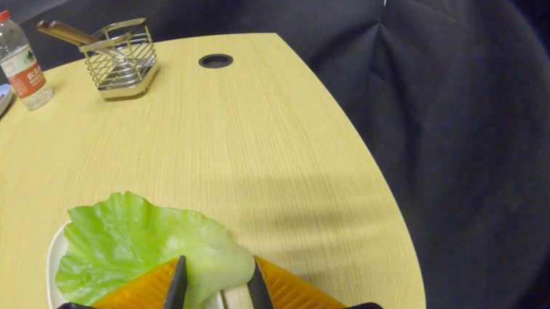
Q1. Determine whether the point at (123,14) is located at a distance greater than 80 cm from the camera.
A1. no

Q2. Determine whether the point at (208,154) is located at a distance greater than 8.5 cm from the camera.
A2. yes

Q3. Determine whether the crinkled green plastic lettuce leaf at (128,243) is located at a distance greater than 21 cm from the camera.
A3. no

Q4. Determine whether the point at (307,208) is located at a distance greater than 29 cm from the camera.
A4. no

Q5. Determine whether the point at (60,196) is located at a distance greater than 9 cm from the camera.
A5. yes

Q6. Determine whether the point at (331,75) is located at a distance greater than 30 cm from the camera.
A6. yes

